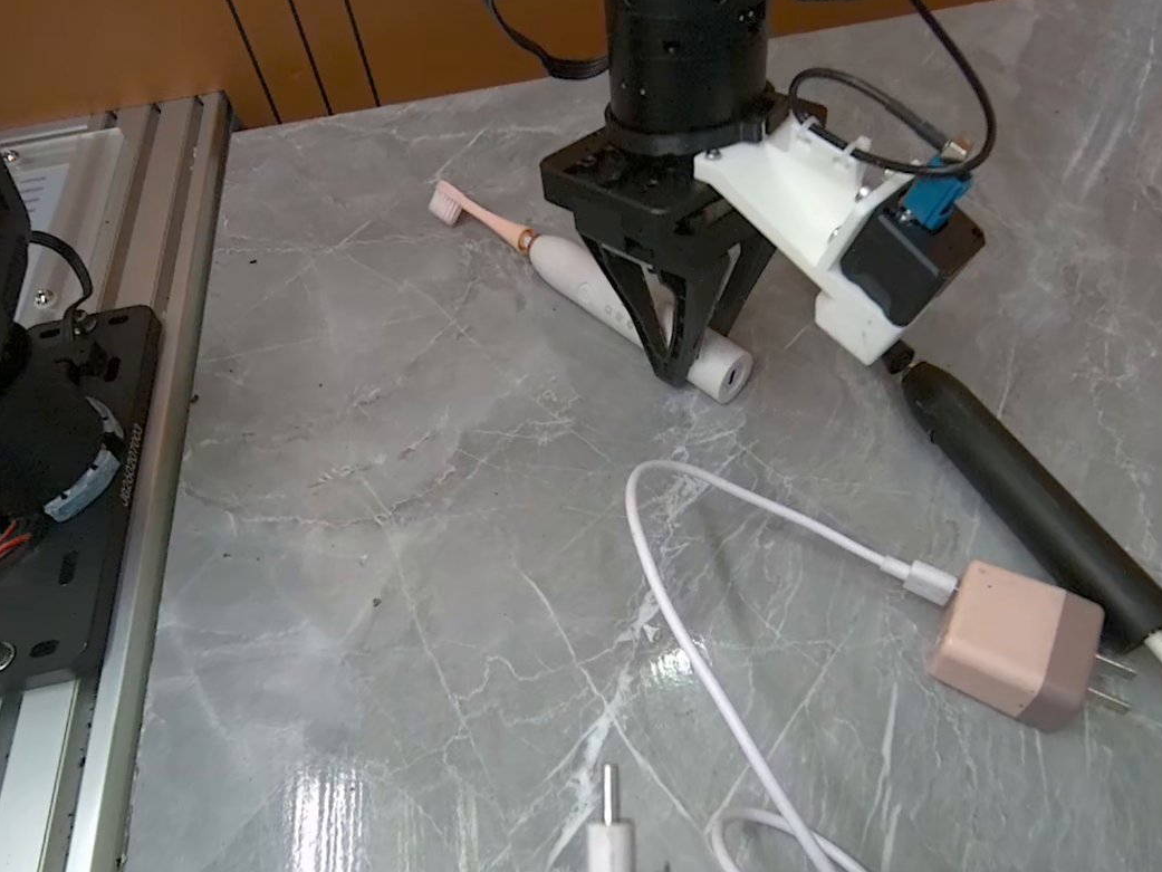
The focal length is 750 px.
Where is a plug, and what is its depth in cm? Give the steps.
Location: (1016, 655)
Edge pixels: (1012, 716), (1066, 592)
Apparent size = sqrt((1066 - 1012)^2 + (716 - 592)^2) = 135 px
Actual size ≈ 4.4 cm
Distance = focal length * actual size / apparent size = 750 * 4.4 / 135 = 24.4 cm
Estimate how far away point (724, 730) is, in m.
0.27
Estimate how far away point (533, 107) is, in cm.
49.3
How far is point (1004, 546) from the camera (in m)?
0.30
